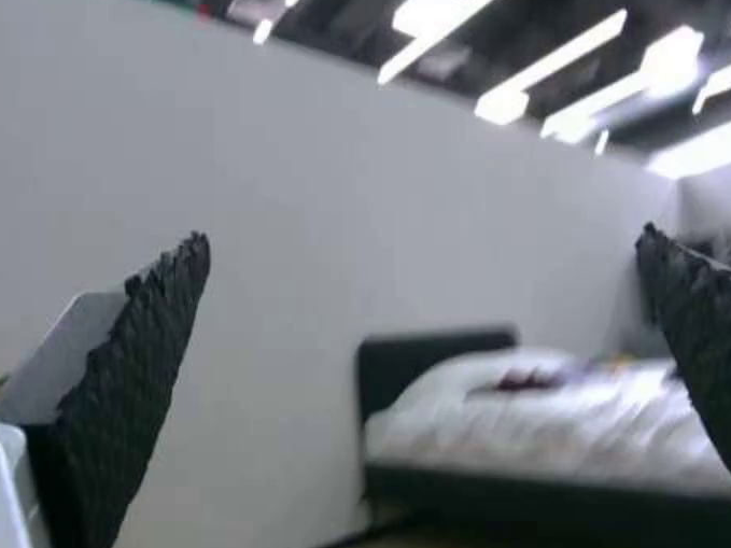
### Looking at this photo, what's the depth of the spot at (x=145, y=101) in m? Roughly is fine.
about 2.4 m

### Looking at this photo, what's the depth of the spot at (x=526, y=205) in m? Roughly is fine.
about 3.9 m

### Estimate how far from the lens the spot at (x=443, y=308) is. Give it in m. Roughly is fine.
about 3.3 m

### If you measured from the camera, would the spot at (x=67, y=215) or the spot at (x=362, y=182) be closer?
the spot at (x=67, y=215)

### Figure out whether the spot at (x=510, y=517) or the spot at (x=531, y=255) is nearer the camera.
the spot at (x=510, y=517)

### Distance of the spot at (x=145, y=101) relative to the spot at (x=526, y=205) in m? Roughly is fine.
about 2.7 m

